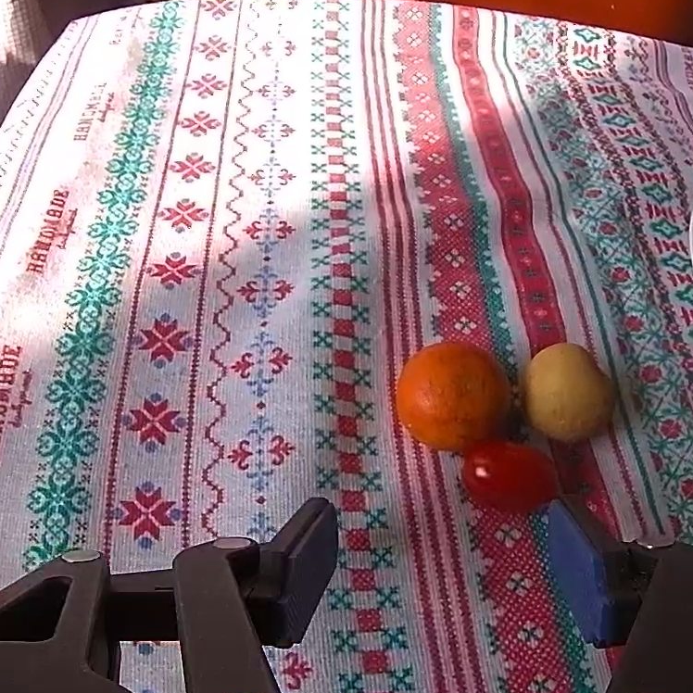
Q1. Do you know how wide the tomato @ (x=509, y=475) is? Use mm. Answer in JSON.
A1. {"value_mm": 27}

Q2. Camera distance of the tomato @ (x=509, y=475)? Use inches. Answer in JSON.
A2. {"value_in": 7.3}

